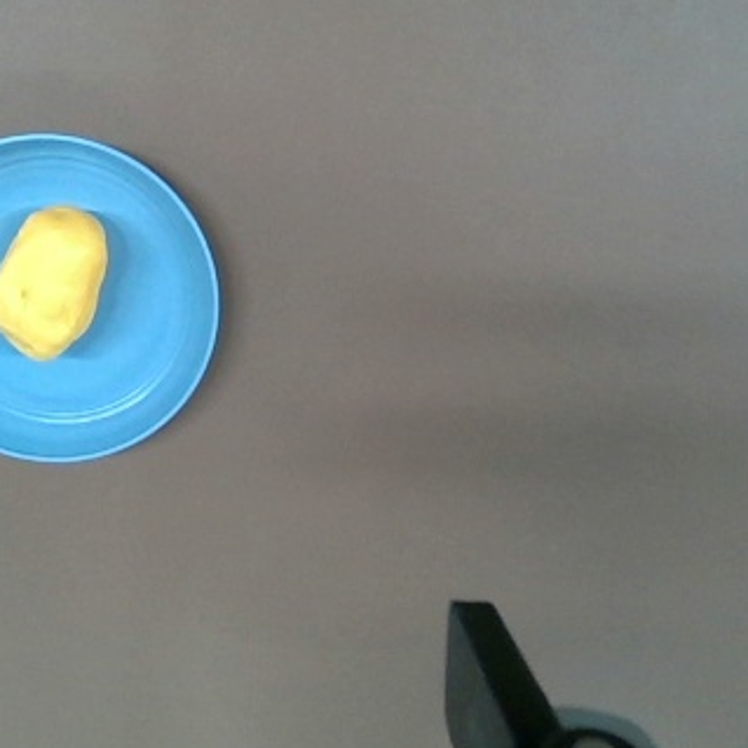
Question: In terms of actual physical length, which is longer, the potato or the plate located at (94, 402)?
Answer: The plate

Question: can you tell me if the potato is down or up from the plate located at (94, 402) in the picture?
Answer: Up

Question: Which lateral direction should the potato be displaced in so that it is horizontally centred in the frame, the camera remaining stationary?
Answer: Right

